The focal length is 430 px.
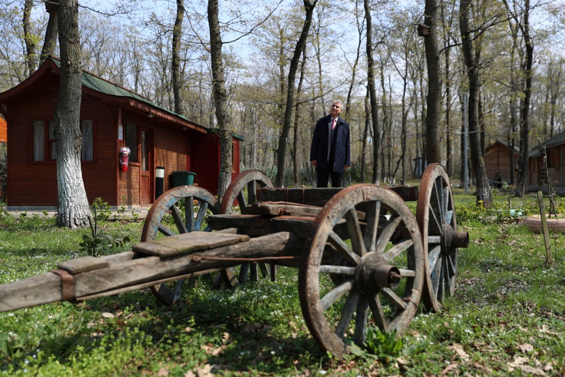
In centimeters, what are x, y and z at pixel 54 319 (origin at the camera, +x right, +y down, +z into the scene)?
(-184, 106, 345)

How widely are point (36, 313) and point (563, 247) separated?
737 cm

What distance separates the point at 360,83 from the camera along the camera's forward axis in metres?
22.0

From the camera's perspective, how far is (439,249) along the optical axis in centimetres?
414

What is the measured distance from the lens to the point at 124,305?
404 centimetres

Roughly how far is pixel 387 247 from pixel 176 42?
1369 cm

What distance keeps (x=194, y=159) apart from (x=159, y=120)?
11.3 ft

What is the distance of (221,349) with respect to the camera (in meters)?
3.13

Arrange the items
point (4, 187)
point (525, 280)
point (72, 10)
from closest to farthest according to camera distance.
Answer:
point (525, 280) < point (72, 10) < point (4, 187)

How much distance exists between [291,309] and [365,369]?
1.19 meters

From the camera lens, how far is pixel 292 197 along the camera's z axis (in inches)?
167

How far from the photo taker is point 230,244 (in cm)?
281

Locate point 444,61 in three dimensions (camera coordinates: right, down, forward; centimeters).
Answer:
(1053, -821, 2772)

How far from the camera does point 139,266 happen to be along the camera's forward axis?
2.39 meters

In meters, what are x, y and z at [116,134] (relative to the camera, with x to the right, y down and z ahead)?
(-4.78, -1.55, 12.29)

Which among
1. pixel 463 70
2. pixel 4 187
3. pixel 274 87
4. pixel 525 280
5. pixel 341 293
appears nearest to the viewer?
pixel 341 293

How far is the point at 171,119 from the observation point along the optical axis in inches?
554

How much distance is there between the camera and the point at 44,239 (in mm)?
7121

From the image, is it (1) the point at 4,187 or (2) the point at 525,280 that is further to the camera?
(1) the point at 4,187

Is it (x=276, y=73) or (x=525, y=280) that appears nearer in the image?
(x=525, y=280)

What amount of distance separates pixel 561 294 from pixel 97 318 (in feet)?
14.9

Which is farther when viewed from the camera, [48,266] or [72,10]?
[72,10]

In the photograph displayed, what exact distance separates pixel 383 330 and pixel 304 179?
38.8m
